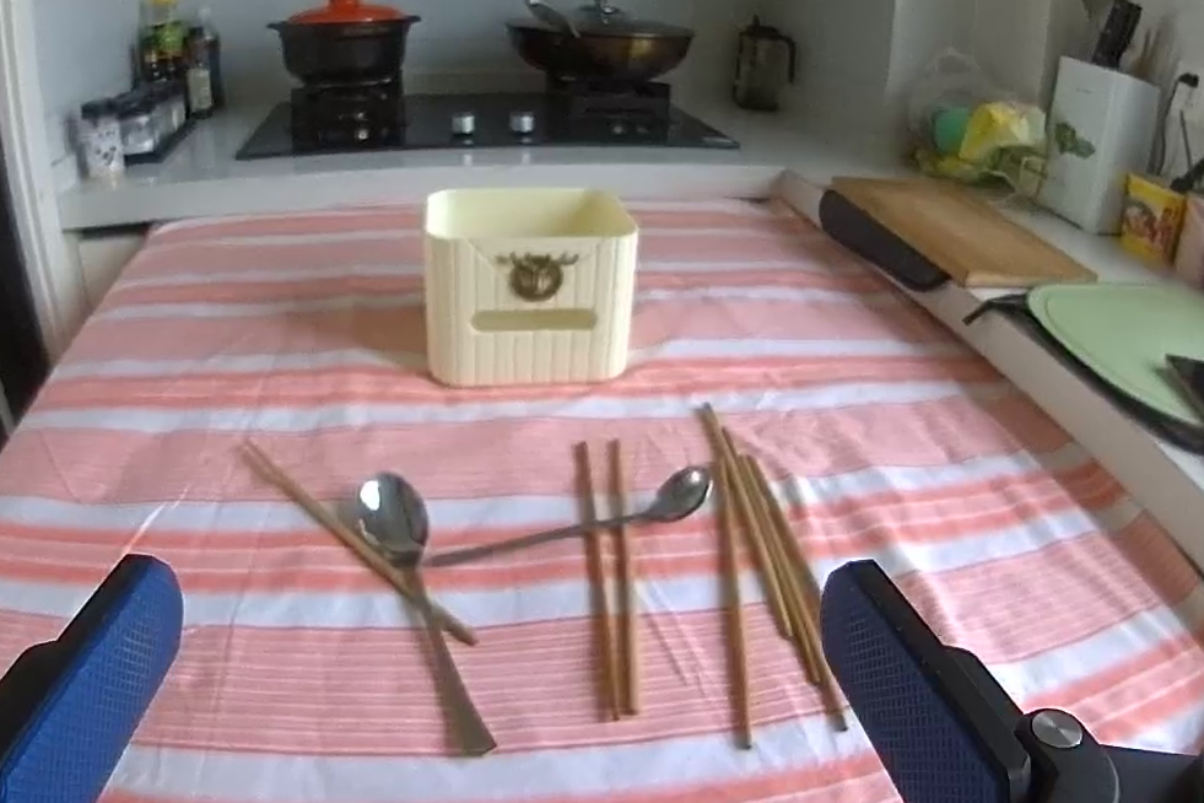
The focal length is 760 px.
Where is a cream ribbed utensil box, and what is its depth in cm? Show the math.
Location: (529, 275)
Endpoints: (426, 288), (633, 285)
Apparent size = √((633 − 426)² + (288 − 285)²) = 207 px
Real size ≈ 15.8 cm
Depth = focal length × real size ÷ apparent size = 760 × 15.8 ÷ 207 = 58.0 cm
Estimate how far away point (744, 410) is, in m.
0.573
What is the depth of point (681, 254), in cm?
85.4
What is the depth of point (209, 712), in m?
0.325
